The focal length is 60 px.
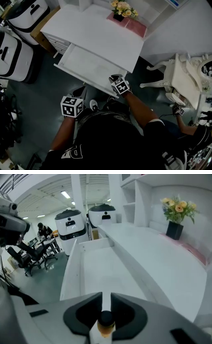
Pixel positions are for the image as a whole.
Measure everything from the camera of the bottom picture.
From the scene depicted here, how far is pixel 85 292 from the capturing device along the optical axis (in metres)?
0.243

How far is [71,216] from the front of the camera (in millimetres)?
909

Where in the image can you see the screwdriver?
(105,322)

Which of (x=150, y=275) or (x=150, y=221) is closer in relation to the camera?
(x=150, y=275)

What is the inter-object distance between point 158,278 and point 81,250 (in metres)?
0.510

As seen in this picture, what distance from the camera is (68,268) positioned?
0.209 metres

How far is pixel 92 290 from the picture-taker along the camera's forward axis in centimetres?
25.1

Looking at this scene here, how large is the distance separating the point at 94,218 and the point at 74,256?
108.3cm

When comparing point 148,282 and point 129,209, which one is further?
point 129,209

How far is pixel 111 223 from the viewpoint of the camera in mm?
1170

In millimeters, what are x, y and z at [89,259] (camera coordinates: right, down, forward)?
(-111, 1, 429)

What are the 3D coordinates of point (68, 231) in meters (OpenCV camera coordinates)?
(-0.685, -0.512, 1.014)

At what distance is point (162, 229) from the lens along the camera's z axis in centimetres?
48.9

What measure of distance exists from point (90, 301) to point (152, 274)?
0.545ft

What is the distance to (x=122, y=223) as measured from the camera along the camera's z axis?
0.793 meters

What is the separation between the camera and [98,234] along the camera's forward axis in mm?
958

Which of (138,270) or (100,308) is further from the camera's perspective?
(138,270)

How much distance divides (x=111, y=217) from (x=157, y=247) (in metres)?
1.153
